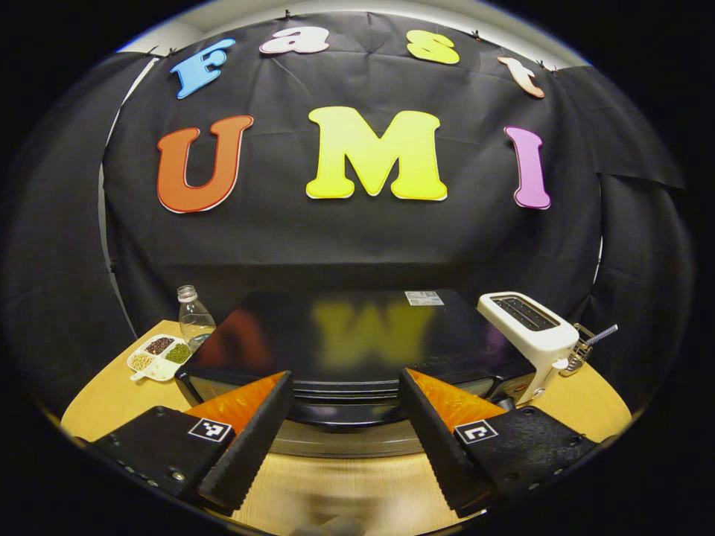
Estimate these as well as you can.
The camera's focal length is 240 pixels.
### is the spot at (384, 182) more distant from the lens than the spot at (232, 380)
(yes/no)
Yes.

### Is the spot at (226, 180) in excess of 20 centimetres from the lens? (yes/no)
Yes.

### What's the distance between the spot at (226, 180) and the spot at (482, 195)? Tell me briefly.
Just about 59.5 centimetres.

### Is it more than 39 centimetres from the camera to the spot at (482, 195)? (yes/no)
Yes.

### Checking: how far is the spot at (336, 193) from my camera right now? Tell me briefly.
Around 47.2 centimetres.

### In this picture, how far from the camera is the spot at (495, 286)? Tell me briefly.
Estimated at 55.5 centimetres.

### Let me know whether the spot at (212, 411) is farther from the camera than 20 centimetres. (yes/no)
No.

